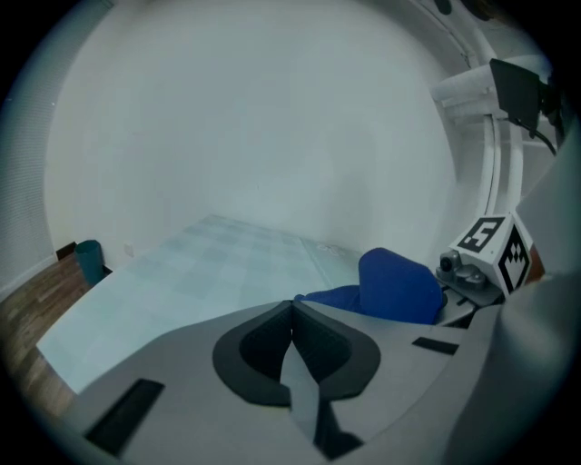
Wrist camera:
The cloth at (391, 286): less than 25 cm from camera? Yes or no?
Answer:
Yes
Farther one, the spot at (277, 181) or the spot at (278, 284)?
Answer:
The spot at (277, 181)
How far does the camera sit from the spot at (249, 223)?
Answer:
58.2 cm
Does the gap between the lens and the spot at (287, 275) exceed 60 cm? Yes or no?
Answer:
No
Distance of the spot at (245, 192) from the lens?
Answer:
55.2 cm
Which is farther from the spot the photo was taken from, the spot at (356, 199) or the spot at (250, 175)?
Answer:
The spot at (356, 199)
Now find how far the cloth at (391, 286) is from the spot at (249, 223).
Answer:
55.8 cm
